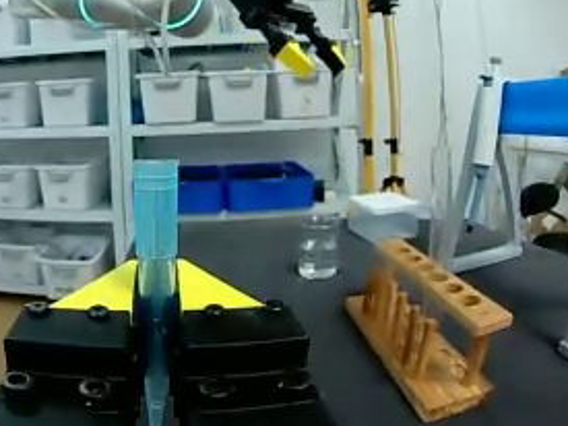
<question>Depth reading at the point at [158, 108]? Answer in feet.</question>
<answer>about 6.2 feet</answer>
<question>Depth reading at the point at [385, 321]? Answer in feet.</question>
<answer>about 1.5 feet</answer>
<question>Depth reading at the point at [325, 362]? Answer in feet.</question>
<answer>about 1.4 feet</answer>
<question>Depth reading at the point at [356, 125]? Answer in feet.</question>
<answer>about 6.9 feet</answer>
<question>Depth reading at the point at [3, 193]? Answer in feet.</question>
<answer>about 6.1 feet</answer>
